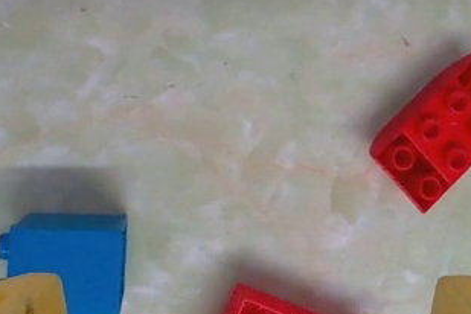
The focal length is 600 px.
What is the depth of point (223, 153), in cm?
24.7
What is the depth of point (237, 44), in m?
0.25
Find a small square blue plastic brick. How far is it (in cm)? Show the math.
Pixel: (80, 249)
Opposite edges: (8, 267), (124, 267)
Apparent span = 124 - 8 = 116 px
Real span ≈ 3.9 cm
Depth = focal length · real span / apparent span = 600 · 3.9 / 116 = 20.2 cm
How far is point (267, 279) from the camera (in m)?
0.25
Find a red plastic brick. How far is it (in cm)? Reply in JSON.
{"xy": [429, 145], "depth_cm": 23.9}
